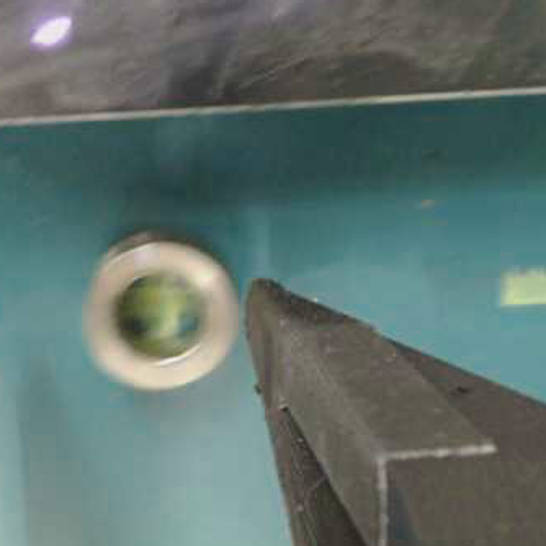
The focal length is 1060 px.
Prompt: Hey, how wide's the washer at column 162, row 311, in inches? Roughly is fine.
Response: 1

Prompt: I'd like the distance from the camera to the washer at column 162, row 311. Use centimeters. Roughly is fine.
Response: 18

